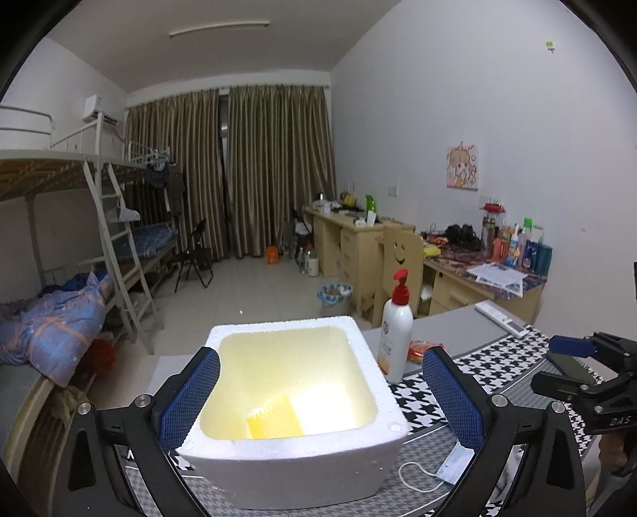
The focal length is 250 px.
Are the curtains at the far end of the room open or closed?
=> Closed
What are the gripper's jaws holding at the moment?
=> The gripper's jaws are empty and not holding anything.
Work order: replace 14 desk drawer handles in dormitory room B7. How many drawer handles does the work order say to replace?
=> 14 drawer handles
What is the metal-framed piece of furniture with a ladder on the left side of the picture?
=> Bunkbed
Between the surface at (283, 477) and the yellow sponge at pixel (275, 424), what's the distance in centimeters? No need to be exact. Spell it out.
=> Fourteen centimetres.
